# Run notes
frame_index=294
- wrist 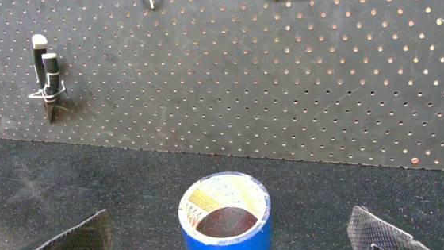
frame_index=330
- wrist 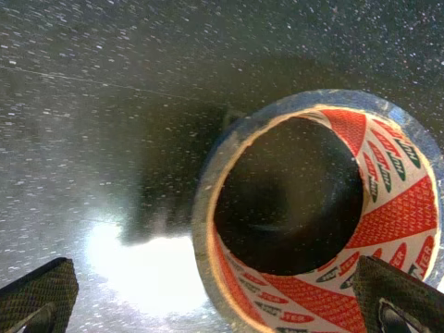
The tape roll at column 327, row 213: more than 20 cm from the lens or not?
No
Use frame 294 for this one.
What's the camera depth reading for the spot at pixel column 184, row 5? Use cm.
32 cm
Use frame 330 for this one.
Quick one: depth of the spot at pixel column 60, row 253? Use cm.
15 cm
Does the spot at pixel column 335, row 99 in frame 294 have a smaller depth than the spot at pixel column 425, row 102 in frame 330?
No
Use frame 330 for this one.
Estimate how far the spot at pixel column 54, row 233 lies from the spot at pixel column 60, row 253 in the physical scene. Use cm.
1 cm
